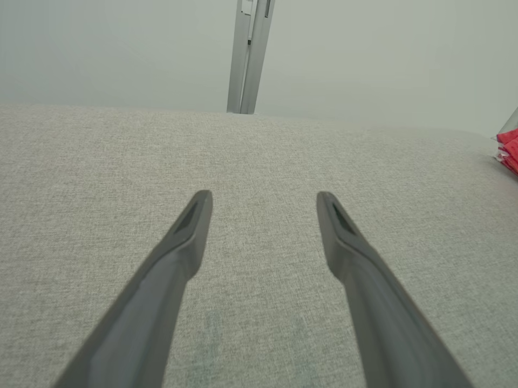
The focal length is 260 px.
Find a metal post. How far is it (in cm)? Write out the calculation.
Pixel: (250, 53)
Edges: (232, 53), (264, 58)
Span in the image = √((264 − 232)² + (58 − 53)²) = 32 px
True span ≈ 7.6 cm
Distance = focal length × true span ÷ span in the image = 260 × 7.6 ÷ 32 = 61.8 cm
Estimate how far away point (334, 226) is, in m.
0.084
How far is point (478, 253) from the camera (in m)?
0.224
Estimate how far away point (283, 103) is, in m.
0.712
